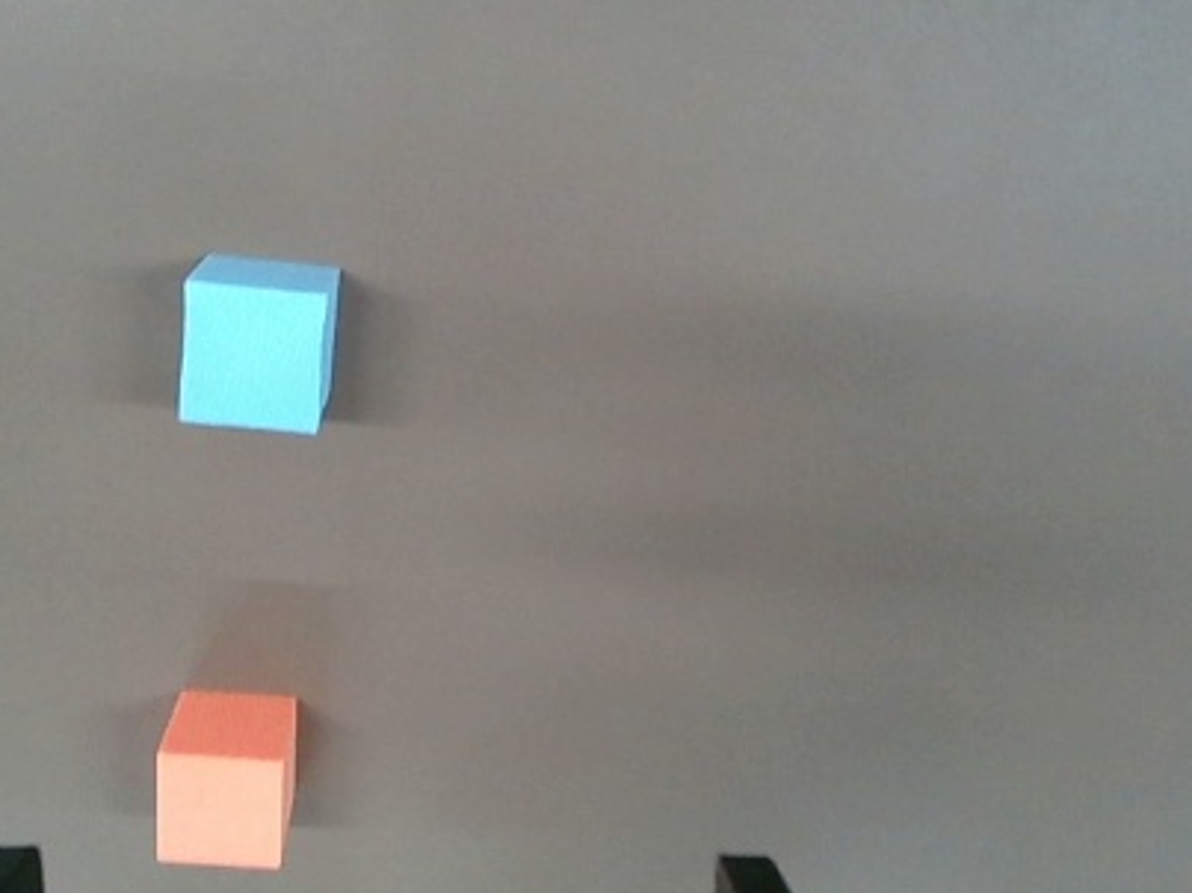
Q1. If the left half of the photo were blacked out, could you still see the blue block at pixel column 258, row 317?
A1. No.

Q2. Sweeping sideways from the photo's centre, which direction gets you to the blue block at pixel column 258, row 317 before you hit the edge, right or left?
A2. Left.

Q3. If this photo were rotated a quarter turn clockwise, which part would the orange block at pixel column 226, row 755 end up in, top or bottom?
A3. Top.

